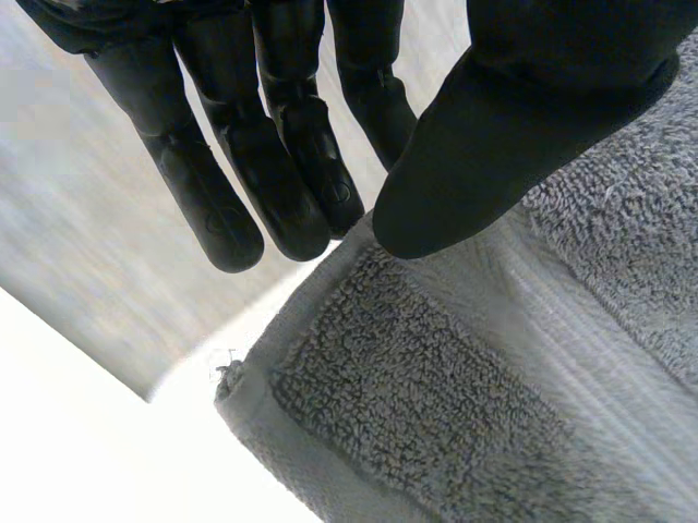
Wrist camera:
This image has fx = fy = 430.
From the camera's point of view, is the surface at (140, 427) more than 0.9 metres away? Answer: no
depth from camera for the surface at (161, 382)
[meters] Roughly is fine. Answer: 0.71 metres
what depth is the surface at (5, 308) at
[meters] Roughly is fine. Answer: 0.56 metres
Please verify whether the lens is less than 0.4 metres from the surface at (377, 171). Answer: no
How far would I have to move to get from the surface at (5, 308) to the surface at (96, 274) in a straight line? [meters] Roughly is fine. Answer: 0.11 metres
